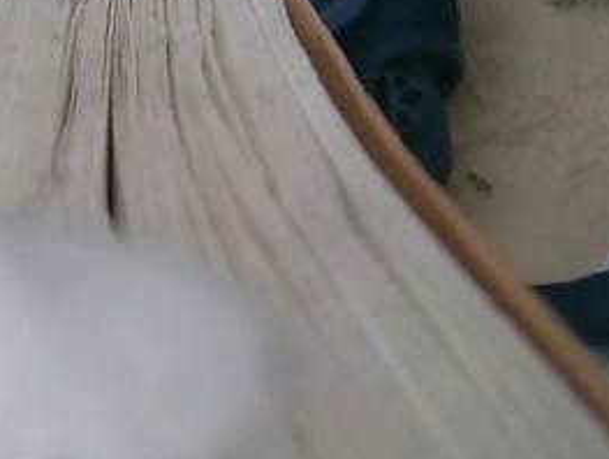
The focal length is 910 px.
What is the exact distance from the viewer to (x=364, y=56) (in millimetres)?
302

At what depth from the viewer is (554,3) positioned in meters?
0.343

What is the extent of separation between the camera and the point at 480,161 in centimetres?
33.3

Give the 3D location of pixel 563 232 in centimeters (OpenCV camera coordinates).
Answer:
(8.0, 0.2, 30.4)

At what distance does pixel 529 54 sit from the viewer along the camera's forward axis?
0.340 meters

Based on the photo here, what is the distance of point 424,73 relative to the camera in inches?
11.67

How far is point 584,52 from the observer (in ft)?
1.079

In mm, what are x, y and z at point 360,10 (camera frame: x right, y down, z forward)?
(17, -70, 308)

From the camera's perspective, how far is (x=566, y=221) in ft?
1.002

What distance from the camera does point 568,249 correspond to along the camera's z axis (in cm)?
30.1

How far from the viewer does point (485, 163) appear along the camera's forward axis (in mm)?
331
